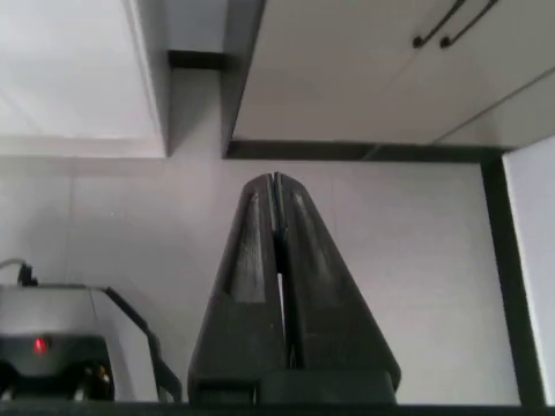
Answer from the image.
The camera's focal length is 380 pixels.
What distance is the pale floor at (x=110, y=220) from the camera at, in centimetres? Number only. 107.4
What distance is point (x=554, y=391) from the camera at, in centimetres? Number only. 123.2
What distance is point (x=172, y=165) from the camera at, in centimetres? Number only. 113.4
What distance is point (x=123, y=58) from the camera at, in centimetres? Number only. 63.1
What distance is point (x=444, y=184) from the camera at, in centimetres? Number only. 134.9
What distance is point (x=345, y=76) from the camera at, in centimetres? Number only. 75.3
